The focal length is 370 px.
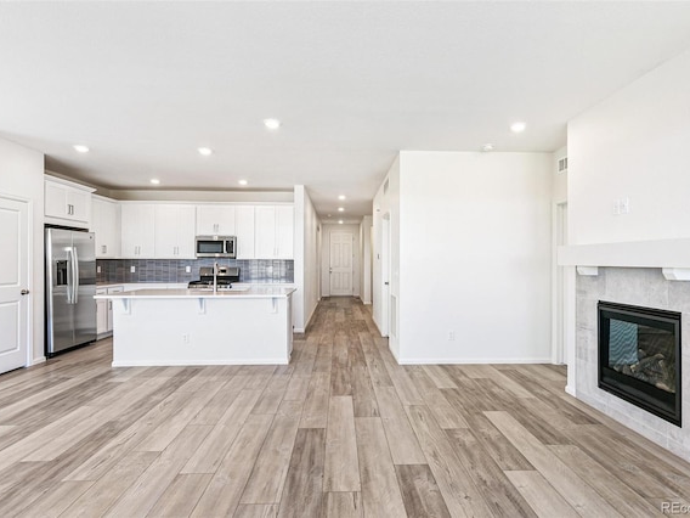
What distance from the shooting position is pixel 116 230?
6.66 meters

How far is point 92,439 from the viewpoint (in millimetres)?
2655

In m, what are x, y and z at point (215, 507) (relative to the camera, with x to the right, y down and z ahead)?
(-0.66, 1.27, 1.90)

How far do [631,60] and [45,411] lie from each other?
5.23 meters

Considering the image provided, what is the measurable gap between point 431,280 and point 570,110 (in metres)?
2.27

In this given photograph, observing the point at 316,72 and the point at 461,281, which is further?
the point at 461,281

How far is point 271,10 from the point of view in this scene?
2.00 metres

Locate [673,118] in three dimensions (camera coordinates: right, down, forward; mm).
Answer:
(2227, -951, 2464)

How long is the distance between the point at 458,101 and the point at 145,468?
11.6ft

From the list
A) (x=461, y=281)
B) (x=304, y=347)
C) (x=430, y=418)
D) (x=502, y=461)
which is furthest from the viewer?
(x=304, y=347)

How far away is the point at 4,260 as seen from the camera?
13.8ft

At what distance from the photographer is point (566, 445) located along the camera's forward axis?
2.51 metres

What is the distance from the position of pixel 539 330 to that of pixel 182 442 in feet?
13.5

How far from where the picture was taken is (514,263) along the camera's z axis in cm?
459

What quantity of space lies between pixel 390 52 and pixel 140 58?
167cm

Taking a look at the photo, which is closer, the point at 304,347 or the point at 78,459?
the point at 78,459

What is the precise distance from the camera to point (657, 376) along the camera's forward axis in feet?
8.57

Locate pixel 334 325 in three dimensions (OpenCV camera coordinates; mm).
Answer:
(-198, 1305, 7298)

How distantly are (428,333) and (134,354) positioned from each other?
144 inches

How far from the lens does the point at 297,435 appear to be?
2.69 meters

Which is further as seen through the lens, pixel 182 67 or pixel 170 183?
pixel 170 183

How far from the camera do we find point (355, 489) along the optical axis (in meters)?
2.05

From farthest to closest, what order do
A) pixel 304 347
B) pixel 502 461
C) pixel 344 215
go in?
pixel 344 215 > pixel 304 347 > pixel 502 461
